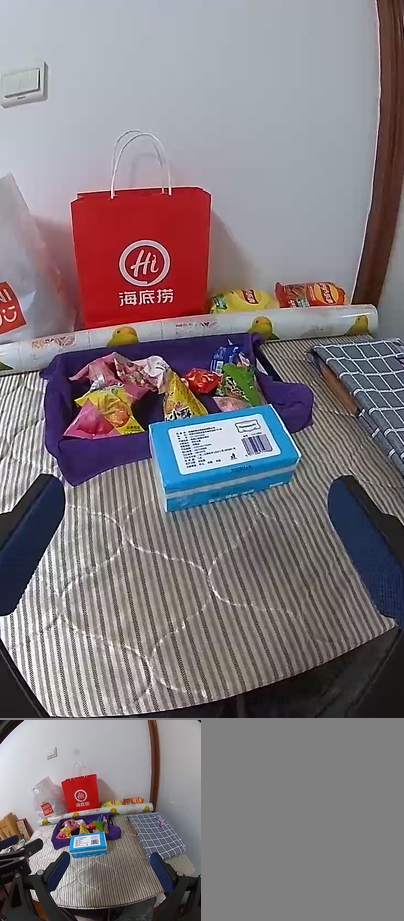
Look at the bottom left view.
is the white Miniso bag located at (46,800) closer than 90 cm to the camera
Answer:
yep
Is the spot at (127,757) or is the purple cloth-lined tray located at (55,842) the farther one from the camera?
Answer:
the spot at (127,757)
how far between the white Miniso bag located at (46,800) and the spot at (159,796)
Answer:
86.4 cm
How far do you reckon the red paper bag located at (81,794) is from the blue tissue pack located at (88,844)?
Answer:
35.5 cm
